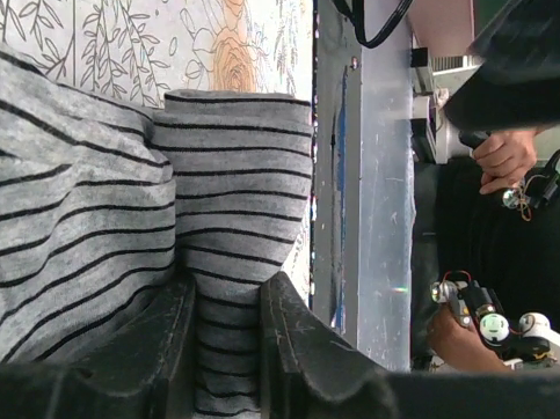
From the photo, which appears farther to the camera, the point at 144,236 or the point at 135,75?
the point at 135,75

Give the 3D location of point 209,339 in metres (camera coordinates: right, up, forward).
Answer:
(-0.018, -0.033, 0.123)

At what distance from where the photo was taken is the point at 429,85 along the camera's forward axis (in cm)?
88.3

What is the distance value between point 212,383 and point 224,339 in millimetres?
12

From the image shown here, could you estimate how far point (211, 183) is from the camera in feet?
0.41

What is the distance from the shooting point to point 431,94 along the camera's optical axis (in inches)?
34.93

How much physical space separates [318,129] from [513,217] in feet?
2.65

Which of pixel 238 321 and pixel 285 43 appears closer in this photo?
pixel 238 321

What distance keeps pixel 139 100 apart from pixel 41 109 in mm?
56

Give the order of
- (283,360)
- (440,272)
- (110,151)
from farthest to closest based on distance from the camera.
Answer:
(440,272), (110,151), (283,360)

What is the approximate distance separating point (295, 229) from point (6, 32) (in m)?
0.08

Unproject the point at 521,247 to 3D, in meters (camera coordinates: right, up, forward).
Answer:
(0.457, -0.072, 0.982)

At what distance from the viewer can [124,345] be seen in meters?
0.08

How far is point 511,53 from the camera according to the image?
13.0 centimetres

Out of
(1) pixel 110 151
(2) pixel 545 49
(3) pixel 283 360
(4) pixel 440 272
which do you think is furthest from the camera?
(4) pixel 440 272

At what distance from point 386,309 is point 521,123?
417 millimetres

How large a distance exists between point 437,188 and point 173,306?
1004 mm

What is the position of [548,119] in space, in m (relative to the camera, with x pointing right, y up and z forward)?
(0.093, 0.031, 0.180)

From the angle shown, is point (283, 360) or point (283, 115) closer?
point (283, 360)

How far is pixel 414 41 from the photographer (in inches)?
31.49

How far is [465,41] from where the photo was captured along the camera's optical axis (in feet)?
2.61

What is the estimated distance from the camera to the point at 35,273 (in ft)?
0.30

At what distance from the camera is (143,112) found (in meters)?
0.12
